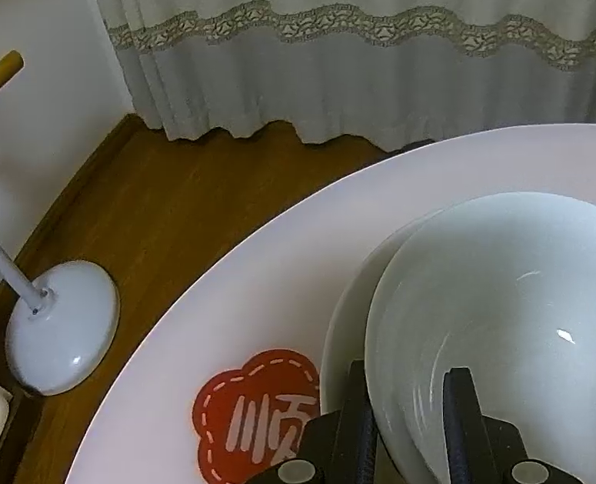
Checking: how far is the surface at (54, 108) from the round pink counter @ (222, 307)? 4.7 feet
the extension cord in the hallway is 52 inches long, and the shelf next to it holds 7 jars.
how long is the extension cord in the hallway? the extension cord is 52 inches long.
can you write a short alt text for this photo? a gripper reaches over the edge of a pale bowl on a round, light-coloured surface with a red flower-shaped design.
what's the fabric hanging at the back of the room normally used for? it's a curtain, normally used to cover a window or doorway and block light or views.
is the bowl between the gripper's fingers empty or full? the bowl looks empty.
